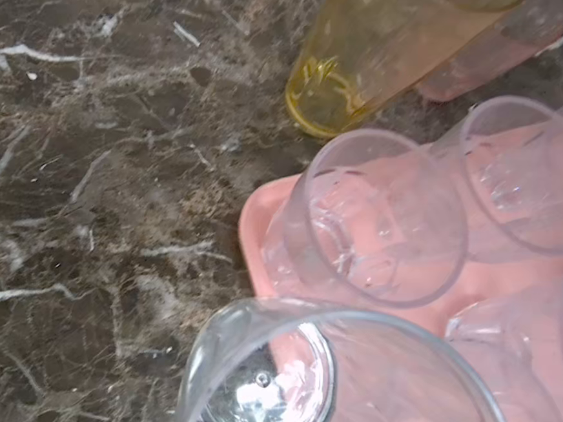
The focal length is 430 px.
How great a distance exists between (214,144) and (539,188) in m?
0.200

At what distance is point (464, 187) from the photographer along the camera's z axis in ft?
0.821

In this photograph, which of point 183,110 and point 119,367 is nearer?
point 119,367

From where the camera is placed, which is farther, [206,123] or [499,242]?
[206,123]

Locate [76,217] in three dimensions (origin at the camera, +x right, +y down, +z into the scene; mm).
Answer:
(-131, 4, 256)

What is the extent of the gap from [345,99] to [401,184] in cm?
6.6

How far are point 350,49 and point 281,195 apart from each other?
0.095 metres

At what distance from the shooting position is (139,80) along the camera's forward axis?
0.980 feet

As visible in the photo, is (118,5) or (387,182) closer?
(387,182)

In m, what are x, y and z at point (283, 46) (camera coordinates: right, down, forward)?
(-0.002, -0.122, 0.354)

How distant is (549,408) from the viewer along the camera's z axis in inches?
8.89

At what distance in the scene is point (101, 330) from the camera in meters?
0.244

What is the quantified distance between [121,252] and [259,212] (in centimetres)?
9.4

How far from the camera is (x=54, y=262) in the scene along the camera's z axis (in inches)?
9.58

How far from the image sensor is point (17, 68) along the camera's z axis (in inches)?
10.54

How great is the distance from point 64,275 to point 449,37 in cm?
23.8

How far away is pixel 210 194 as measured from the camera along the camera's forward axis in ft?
0.968

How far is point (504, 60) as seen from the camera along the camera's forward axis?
0.333 m

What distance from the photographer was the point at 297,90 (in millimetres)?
318

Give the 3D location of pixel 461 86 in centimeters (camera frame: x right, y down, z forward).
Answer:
(12.7, -8.8, 36.7)

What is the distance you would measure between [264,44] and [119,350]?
24.0cm
